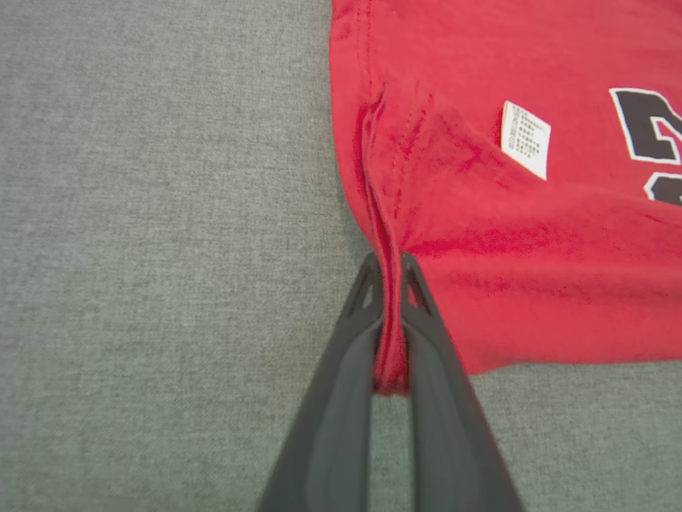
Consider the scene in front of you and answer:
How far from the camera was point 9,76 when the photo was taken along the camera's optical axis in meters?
0.143

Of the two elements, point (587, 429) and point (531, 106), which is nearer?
point (587, 429)

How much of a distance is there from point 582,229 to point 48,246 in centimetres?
19.3

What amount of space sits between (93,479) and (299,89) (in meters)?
0.151

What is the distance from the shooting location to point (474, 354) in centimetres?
11.6

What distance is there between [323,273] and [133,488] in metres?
0.084

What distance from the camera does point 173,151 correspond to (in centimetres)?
13.4

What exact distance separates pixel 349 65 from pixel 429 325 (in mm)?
114

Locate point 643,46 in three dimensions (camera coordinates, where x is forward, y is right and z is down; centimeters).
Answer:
(17.4, 17.8, -12.4)

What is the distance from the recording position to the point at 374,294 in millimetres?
87

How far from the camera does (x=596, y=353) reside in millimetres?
121

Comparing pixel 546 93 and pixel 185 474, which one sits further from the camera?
pixel 546 93

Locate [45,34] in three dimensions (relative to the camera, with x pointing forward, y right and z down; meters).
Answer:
(0.151, -0.127, -0.095)

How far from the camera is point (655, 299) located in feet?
0.413

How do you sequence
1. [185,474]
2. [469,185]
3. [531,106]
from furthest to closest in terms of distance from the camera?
1. [531,106]
2. [469,185]
3. [185,474]

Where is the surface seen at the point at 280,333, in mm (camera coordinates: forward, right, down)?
(117, -19, 26)

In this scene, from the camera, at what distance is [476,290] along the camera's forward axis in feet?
0.391

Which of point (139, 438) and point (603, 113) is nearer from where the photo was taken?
point (139, 438)

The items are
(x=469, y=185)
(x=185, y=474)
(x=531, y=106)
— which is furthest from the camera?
(x=531, y=106)

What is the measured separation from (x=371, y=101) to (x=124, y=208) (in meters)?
0.096

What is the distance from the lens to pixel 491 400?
11.7 centimetres

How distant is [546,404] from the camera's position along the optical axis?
0.118m

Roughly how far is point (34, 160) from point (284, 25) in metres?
0.115
